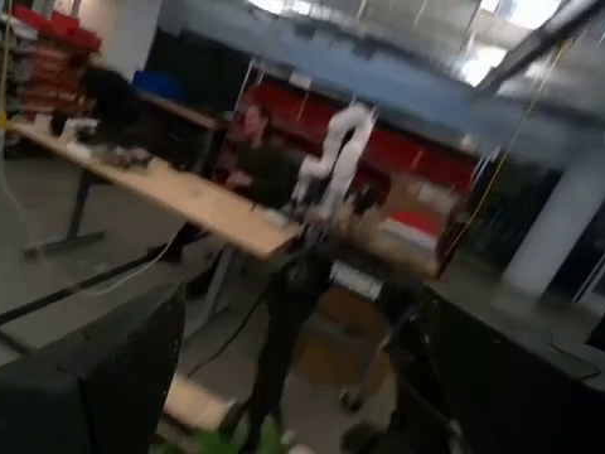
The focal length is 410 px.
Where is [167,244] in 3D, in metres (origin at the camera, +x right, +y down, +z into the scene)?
(-1.221, 0.153, 3.585)

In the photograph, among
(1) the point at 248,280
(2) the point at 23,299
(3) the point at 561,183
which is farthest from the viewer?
(3) the point at 561,183

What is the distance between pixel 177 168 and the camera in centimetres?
302.3

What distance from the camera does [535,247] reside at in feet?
16.47

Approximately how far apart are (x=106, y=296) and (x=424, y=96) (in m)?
3.77

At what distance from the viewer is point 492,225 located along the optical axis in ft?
16.62

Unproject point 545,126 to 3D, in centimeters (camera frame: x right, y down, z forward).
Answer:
(266.1, -110.4, 468.6)

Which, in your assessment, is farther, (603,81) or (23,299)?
(603,81)

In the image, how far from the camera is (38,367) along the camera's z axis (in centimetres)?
5.8

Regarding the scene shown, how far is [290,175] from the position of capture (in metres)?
2.55

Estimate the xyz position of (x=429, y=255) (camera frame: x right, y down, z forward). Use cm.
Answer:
(67.5, 15.3, 224.8)

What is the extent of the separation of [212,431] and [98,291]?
6.867ft

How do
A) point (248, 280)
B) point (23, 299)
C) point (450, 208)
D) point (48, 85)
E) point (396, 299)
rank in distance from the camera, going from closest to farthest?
point (396, 299) < point (23, 299) < point (450, 208) < point (248, 280) < point (48, 85)

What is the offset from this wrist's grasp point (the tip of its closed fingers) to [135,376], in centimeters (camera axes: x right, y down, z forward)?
(-3.2, 0.7, -3.9)

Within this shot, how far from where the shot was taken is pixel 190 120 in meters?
4.57

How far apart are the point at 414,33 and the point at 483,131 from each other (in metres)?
1.29

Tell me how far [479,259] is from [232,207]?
12.458 feet

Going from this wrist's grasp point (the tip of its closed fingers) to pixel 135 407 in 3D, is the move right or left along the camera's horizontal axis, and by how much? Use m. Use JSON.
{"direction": "left", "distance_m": 0.032}

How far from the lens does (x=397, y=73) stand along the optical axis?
4.56 metres

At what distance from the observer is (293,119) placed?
177.28 inches

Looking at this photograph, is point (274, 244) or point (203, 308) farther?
point (203, 308)

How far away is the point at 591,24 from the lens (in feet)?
6.92

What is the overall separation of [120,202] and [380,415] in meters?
3.07

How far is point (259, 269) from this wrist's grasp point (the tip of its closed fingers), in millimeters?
3435

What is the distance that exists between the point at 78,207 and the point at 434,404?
3114mm

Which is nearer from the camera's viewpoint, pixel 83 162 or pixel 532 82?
pixel 83 162

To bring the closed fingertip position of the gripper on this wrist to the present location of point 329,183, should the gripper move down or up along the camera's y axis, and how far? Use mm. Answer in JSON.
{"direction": "up", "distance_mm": 270}
